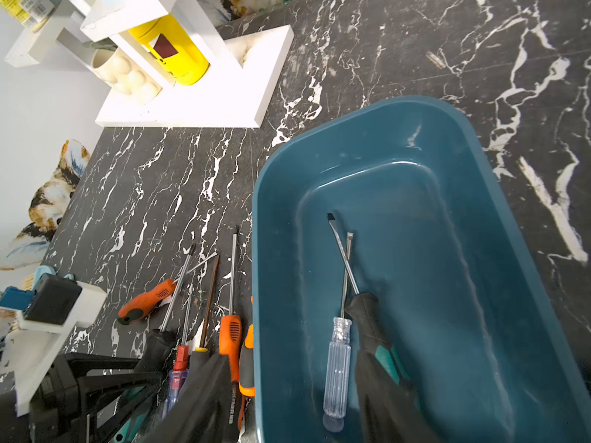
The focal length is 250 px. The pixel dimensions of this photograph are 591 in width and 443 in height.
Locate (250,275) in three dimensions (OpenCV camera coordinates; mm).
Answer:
(-50, 57, 277)

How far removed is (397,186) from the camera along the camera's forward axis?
234 mm

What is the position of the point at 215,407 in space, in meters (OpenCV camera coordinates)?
(-0.024, 0.051, 0.072)

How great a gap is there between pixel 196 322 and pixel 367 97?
12.41 inches

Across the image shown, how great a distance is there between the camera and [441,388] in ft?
0.577

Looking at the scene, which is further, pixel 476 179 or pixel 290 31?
pixel 290 31

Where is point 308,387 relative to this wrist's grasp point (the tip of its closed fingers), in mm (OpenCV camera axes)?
(12, 81, 117)

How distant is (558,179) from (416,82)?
150 mm

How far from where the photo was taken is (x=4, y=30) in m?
0.494

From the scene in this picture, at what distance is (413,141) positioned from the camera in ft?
0.702

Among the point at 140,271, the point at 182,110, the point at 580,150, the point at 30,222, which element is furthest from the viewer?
the point at 30,222

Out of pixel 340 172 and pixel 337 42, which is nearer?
pixel 340 172

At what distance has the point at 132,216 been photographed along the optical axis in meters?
0.422

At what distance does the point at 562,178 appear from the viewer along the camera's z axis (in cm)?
18.7

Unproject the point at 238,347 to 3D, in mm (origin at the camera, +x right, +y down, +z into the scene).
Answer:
(-56, 115, 239)

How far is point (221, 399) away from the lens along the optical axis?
0.076 m

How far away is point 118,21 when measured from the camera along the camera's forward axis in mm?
257

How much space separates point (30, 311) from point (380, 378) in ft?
0.888

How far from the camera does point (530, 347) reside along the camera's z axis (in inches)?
5.20

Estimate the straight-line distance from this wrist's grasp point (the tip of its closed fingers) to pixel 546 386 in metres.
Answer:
0.133

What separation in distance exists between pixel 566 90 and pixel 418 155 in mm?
120

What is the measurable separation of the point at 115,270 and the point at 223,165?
0.776 feet

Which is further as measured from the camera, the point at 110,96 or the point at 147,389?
the point at 110,96

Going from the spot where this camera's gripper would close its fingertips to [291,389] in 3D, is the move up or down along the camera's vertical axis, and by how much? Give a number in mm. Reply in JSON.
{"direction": "down", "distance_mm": 74}

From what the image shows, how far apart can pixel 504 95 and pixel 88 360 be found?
47.2 cm

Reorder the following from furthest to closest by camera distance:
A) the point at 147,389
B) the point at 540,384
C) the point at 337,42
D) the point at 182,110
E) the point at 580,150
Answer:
1. the point at 182,110
2. the point at 337,42
3. the point at 147,389
4. the point at 580,150
5. the point at 540,384

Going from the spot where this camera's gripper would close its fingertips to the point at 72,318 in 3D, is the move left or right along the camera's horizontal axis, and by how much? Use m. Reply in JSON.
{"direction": "left", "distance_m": 0.194}
